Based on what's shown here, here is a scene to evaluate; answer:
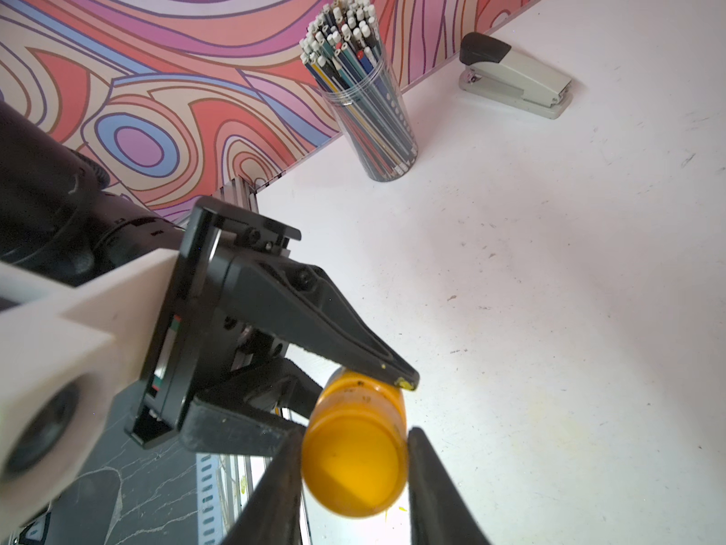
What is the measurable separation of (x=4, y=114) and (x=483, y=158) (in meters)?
0.418

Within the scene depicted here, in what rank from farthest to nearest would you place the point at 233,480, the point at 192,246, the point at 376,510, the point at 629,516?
the point at 233,480 > the point at 629,516 > the point at 192,246 > the point at 376,510

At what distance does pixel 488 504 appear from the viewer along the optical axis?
27.5 centimetres

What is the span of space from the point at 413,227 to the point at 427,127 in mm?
157

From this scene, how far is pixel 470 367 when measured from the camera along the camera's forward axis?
1.049 feet

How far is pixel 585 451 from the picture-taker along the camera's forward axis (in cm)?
26.3

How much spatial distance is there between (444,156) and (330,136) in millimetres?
268

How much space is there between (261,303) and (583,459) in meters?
0.300

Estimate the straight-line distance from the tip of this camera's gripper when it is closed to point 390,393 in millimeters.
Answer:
22

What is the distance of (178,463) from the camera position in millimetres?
419

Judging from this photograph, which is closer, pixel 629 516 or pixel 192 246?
pixel 192 246

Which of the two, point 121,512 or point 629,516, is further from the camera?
point 121,512

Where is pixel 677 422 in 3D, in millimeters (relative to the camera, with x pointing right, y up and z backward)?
(250, -111, -247)

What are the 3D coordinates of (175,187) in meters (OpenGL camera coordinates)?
(-0.362, 0.152, -0.581)

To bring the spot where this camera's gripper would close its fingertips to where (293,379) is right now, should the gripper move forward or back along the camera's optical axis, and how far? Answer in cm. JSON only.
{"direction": "forward", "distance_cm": 5.7}

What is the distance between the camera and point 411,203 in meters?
0.420

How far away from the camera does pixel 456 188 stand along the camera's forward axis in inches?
15.74

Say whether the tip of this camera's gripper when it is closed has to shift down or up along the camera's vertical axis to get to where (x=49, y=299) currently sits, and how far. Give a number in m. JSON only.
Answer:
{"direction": "up", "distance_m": 0.044}

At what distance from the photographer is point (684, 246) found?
28.5cm

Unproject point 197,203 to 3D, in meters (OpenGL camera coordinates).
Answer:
(-0.069, 0.027, -0.125)

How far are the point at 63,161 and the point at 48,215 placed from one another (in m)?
0.023

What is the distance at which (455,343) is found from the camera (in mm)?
333

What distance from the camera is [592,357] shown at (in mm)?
283

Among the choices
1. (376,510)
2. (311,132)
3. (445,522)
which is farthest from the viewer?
(311,132)

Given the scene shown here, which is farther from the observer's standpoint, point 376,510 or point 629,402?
point 629,402

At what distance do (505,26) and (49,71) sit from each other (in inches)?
25.58

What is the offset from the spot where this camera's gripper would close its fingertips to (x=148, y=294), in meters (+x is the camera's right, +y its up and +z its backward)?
(-0.076, 0.043, -0.012)
